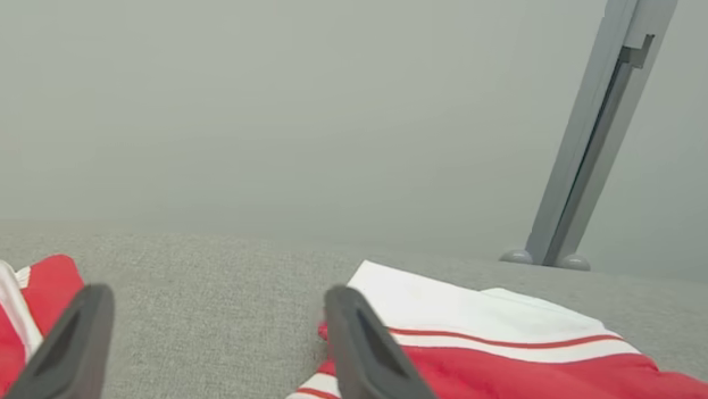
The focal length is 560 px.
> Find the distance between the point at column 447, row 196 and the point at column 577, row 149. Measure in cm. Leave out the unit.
14.9
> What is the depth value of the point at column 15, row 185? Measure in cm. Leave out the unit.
69.0
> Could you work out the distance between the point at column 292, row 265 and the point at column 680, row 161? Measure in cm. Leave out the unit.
53.1
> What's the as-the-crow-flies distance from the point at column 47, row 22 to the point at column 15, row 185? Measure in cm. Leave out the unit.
22.5
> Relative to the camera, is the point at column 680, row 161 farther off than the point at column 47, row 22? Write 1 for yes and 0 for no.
1
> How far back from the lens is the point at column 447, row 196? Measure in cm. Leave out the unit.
71.9
